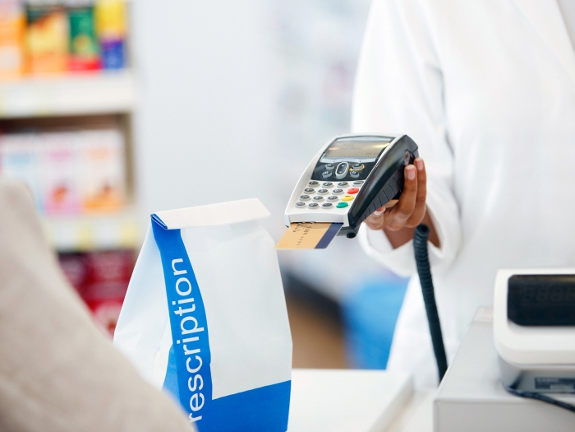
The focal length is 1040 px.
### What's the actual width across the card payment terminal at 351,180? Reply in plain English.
It's about 8.9 centimeters across.

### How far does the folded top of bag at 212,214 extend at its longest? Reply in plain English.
I'd guess 11.7 centimeters.

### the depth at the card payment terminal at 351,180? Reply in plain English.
The camera is 113.1 centimeters from the card payment terminal at 351,180.

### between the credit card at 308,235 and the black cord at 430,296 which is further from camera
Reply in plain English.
That's the black cord.

